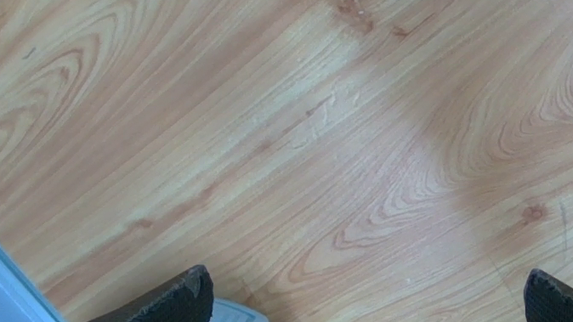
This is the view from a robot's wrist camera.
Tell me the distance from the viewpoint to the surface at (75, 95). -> 40.6cm
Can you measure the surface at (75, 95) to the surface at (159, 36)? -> 7.7cm
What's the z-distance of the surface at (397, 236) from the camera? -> 36.3cm
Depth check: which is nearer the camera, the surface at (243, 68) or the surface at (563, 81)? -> the surface at (563, 81)
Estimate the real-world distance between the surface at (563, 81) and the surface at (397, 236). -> 14.3cm
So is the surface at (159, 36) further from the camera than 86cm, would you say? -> no
